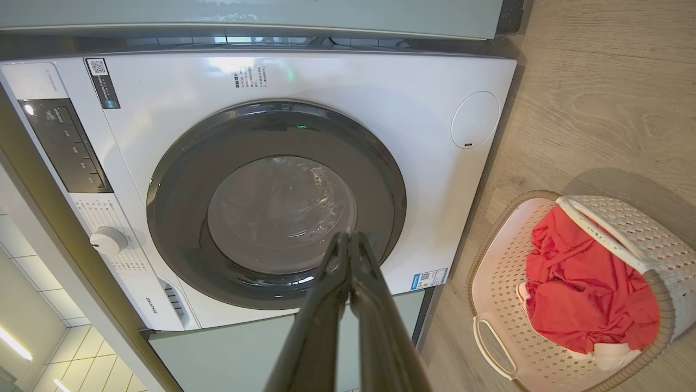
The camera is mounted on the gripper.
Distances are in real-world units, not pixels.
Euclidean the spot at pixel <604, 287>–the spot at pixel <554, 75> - 360 mm
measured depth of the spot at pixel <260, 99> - 432 mm
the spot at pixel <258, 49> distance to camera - 411 mm
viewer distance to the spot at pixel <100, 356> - 1413 mm
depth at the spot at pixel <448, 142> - 554 mm
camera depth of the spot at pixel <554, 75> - 467 mm
